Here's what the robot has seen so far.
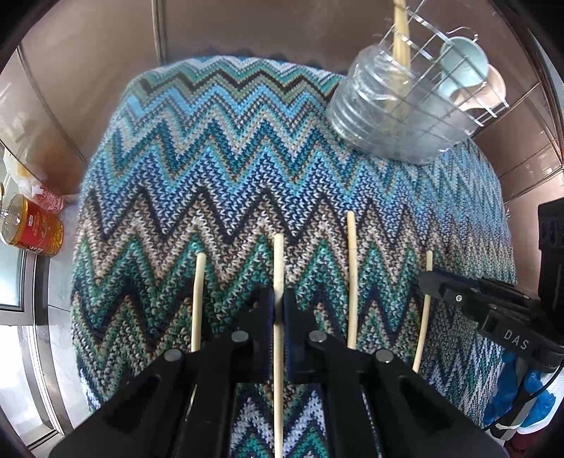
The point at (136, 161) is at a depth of 123 millimetres.
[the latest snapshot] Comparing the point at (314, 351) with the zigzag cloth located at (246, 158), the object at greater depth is the zigzag cloth located at (246, 158).
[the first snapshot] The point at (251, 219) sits 138 millimetres from the camera.
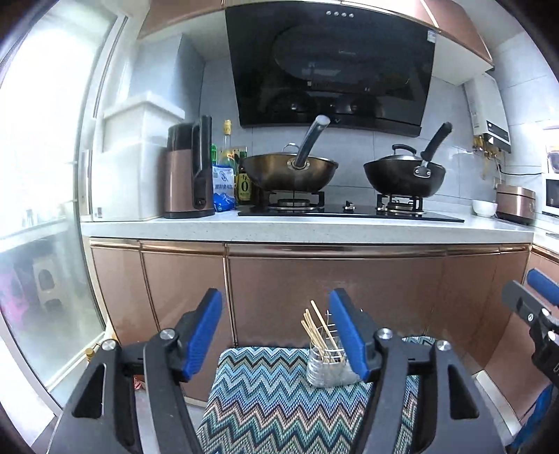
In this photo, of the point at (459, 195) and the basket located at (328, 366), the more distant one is the point at (459, 195).
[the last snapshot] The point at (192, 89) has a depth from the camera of 808 millimetres.
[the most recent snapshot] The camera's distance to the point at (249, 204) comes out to 937 millimetres.
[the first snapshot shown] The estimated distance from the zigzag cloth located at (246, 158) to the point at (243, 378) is 137 millimetres.
